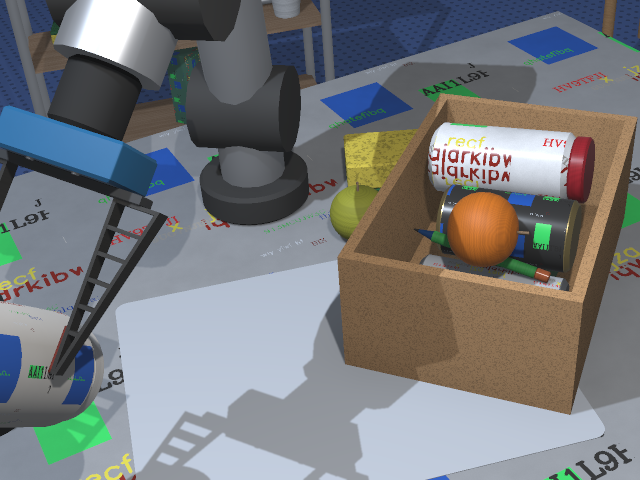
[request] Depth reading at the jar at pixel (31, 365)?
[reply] I'd estimate 58.0 centimetres.
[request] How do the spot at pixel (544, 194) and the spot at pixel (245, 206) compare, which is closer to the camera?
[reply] Pretty sure it's the spot at pixel (544, 194).
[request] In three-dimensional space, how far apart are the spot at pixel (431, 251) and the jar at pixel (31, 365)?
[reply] About 52.0 centimetres apart.
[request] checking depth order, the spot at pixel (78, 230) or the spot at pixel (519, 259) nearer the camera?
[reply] I'd say the spot at pixel (519, 259).
